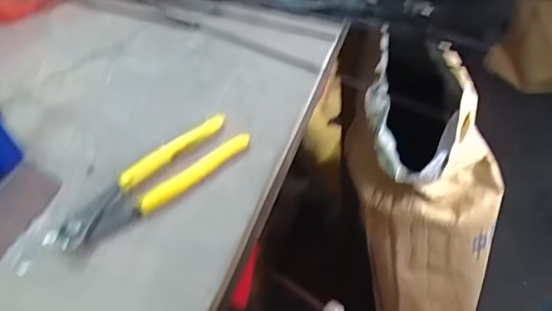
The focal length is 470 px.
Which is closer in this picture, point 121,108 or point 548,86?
point 121,108

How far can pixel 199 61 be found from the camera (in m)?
0.528

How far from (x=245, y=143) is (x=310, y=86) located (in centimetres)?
9.6

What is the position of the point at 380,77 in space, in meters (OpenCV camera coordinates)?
(0.131, -0.098, 0.595)

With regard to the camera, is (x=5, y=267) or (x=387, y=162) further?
(x=387, y=162)

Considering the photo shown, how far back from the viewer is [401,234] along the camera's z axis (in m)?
0.655

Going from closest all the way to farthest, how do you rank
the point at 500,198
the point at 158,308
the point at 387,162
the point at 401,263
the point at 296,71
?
1. the point at 158,308
2. the point at 296,71
3. the point at 387,162
4. the point at 500,198
5. the point at 401,263

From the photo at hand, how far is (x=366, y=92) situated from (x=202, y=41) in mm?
218

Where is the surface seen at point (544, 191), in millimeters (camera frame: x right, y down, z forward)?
(776, 105, 1373)

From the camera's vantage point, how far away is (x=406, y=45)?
0.551 metres

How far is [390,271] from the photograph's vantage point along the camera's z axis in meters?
0.717

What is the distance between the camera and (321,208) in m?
1.084

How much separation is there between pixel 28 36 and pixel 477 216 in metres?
0.617

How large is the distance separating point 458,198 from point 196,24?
401mm

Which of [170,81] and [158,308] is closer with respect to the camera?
[158,308]

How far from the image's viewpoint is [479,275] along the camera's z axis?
704mm

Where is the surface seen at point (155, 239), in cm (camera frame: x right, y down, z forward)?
(-9.1, 6.3, 35.6)

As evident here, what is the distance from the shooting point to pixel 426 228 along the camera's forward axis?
0.633 meters

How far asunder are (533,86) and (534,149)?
25.8cm

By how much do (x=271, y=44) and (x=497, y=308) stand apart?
85.1 cm

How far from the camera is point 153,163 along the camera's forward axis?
0.402 metres

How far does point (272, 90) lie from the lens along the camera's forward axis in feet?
1.515

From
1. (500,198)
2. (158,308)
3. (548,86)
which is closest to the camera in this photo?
(158,308)
